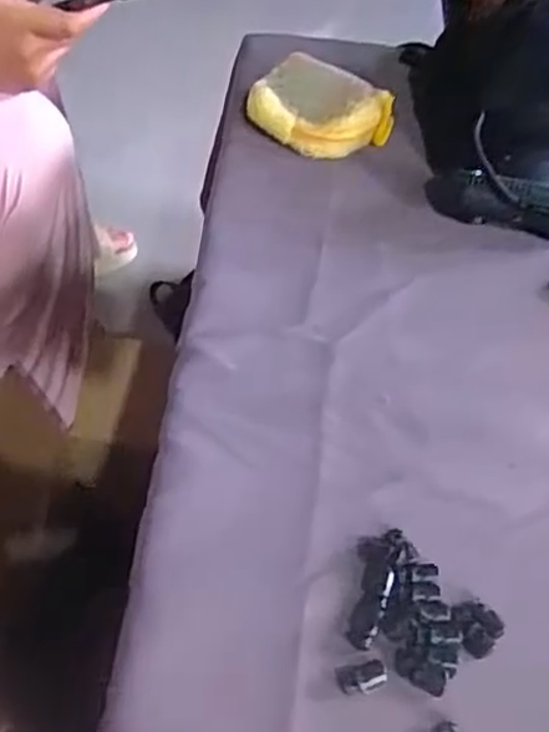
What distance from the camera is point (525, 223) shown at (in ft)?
1.826

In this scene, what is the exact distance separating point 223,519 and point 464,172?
1.040 feet

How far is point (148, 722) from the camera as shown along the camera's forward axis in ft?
1.052

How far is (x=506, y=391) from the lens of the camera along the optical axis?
466 mm

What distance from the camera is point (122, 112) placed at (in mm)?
1628

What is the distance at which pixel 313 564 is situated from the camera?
379mm

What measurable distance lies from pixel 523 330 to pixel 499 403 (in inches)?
2.67

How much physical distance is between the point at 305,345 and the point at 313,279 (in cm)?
6.2

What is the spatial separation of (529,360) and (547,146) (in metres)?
0.191

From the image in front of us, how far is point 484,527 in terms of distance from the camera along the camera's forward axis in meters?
0.395

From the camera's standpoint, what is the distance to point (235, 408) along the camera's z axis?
1.472 feet

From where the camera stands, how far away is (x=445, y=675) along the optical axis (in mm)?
339

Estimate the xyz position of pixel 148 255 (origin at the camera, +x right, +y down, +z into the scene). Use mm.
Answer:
(-248, -216, 1509)

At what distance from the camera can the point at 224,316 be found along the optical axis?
0.495 meters

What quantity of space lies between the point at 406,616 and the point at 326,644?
4.0 centimetres

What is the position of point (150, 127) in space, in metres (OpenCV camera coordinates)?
(-0.258, -0.492, 1.605)

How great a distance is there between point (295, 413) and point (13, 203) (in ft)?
1.249

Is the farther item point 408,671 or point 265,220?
point 265,220

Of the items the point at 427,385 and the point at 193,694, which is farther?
the point at 427,385

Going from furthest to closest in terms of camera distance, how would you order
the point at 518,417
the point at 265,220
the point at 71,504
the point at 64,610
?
the point at 71,504, the point at 64,610, the point at 265,220, the point at 518,417

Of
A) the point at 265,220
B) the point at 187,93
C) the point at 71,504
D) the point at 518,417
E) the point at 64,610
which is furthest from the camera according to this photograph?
the point at 187,93

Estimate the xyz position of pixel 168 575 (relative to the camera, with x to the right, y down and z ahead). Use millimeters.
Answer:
(-52, 103, 369)

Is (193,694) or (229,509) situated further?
(229,509)
